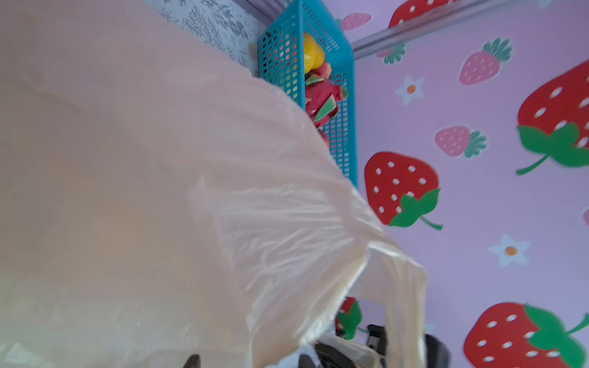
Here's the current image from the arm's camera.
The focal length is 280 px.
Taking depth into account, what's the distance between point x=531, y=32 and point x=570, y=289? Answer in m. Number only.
0.470
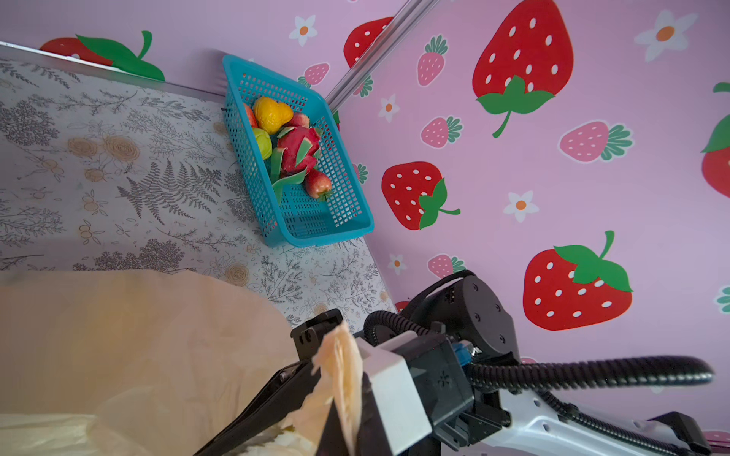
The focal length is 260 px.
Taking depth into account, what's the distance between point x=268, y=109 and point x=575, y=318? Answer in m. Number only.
0.759
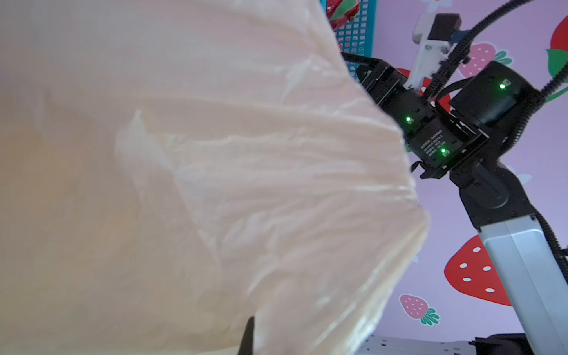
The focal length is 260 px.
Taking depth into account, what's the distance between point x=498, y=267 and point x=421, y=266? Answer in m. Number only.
0.426
